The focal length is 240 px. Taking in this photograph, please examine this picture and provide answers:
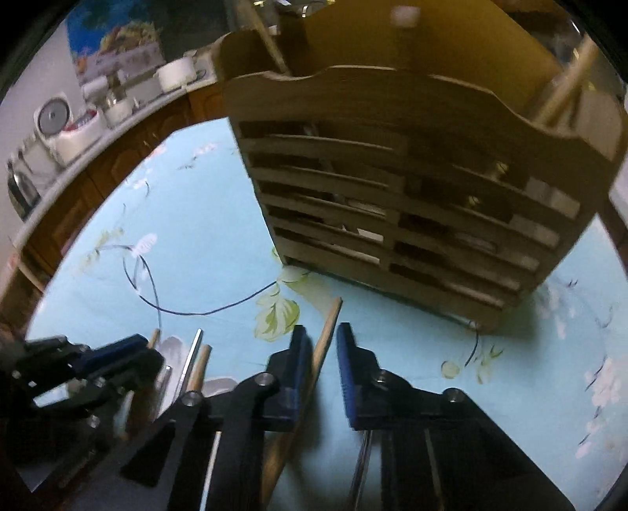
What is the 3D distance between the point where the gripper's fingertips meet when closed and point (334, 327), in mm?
9

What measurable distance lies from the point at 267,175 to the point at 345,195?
0.038 m

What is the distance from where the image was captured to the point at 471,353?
110mm

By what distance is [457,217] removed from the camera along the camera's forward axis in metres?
0.078

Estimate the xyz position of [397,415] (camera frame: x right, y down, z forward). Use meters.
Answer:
(0.025, 0.046, 0.063)

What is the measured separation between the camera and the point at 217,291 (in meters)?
0.153

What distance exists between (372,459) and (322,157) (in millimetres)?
135

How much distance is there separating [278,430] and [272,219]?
0.101 meters

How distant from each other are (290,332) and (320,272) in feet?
0.139

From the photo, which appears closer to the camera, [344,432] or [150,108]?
[344,432]

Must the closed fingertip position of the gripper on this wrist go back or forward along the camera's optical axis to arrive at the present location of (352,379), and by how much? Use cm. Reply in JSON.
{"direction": "back", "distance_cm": 4.7}

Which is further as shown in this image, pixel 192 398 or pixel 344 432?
pixel 344 432

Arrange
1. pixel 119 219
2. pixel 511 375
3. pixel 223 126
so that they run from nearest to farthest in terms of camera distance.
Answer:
pixel 511 375 → pixel 119 219 → pixel 223 126

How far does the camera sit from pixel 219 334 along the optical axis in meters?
0.134

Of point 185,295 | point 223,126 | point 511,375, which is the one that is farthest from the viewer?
point 223,126

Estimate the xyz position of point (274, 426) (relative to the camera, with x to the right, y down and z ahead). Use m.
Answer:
(-0.014, 0.051, 0.066)

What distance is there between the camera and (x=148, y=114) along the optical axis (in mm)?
738

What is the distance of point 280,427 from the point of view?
66 millimetres

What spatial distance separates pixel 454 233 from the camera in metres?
0.088

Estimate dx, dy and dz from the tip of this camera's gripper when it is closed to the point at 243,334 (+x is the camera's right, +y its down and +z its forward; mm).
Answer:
(-45, 1, 4)

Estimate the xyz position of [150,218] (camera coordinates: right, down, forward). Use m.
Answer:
(-0.189, -0.057, 0.219)

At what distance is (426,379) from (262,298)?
10.6 cm

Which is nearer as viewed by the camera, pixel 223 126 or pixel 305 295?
pixel 305 295

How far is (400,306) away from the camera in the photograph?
0.133 m

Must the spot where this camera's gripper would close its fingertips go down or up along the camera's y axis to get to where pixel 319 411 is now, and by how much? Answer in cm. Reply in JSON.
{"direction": "down", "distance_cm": 3.3}

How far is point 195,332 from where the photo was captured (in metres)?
0.136
